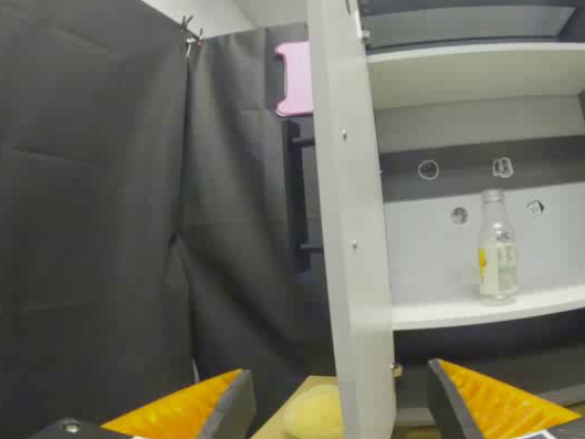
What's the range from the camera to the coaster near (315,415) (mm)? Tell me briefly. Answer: Looking through the camera, the coaster near (315,415) is about 575 mm away.
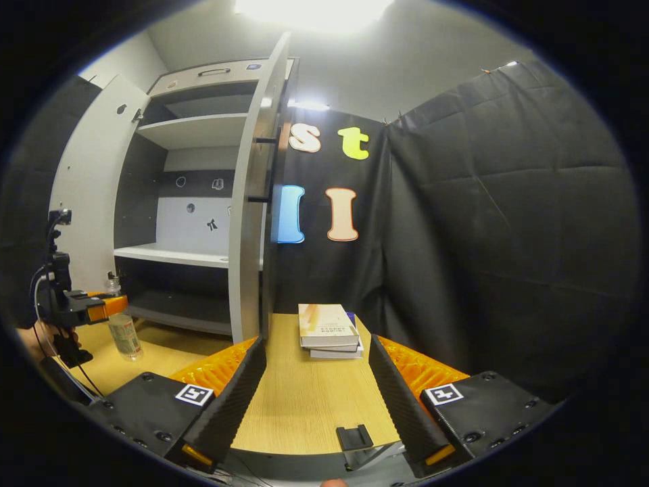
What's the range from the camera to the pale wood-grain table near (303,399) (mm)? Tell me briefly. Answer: Looking through the camera, the pale wood-grain table near (303,399) is about 412 mm away.
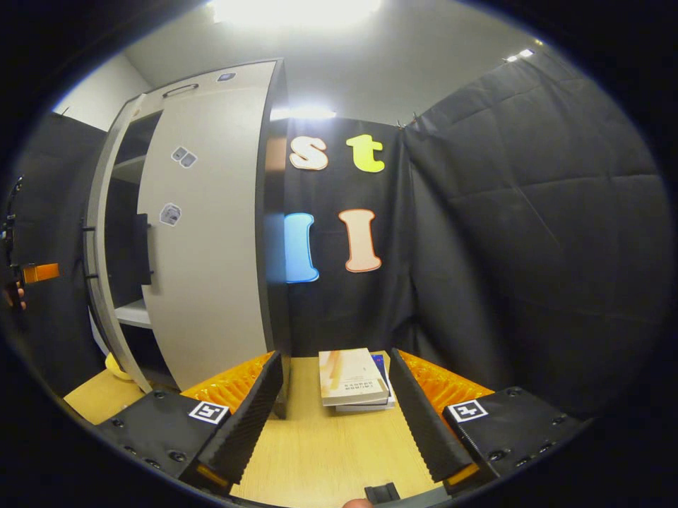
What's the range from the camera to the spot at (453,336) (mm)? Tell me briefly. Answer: Looking through the camera, the spot at (453,336) is about 775 mm away.
